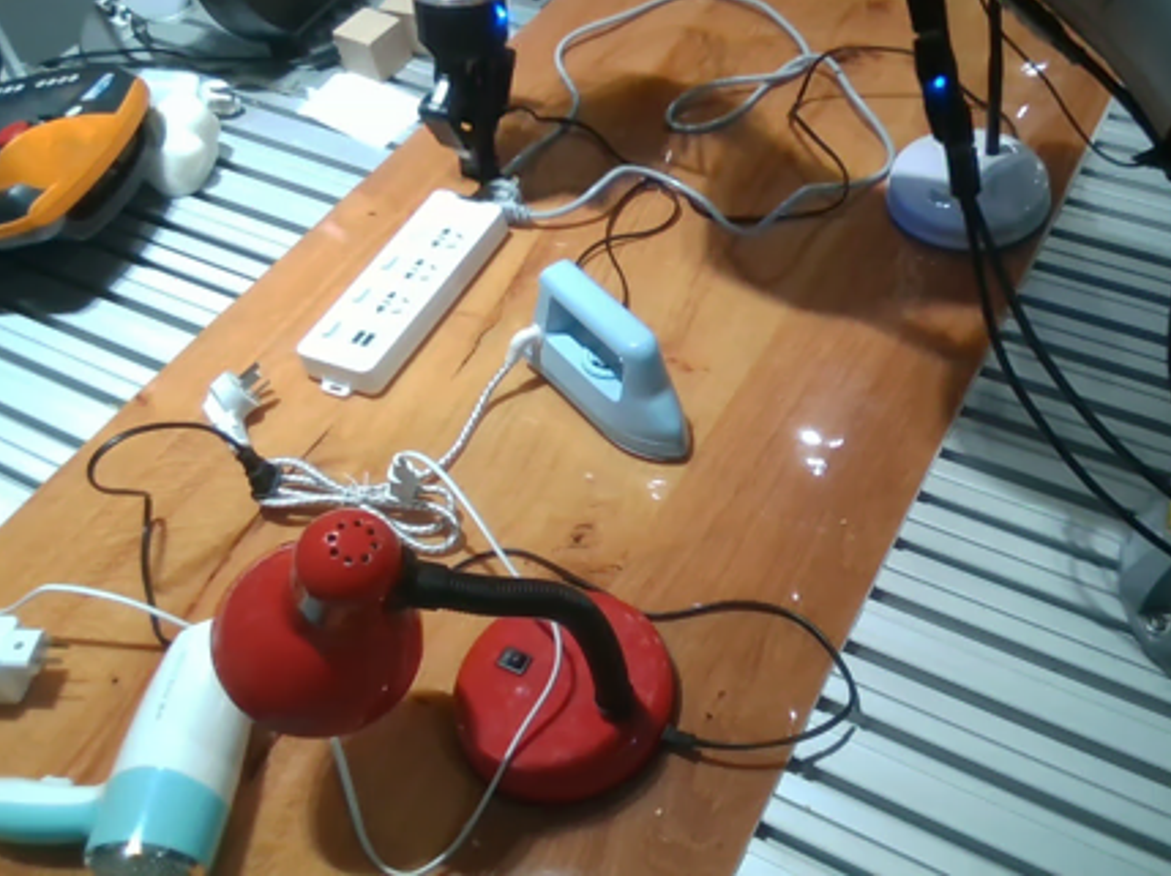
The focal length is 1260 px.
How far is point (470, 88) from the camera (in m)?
1.056
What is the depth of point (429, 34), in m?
1.017
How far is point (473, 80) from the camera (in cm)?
105.2
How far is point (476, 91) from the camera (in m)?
1.056
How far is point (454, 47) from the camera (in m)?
1.017
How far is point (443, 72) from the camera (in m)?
1.036
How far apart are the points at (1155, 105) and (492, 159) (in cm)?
70.5
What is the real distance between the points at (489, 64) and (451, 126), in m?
0.070
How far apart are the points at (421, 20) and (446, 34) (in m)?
0.026
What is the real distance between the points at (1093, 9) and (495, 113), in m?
0.645
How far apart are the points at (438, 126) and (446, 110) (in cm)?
2.5
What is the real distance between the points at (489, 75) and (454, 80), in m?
0.051
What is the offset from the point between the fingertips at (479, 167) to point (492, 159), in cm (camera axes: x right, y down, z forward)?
1.1, -0.9, 0.9
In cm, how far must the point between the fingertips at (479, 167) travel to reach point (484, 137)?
2.7
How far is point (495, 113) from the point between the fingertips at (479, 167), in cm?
5.4
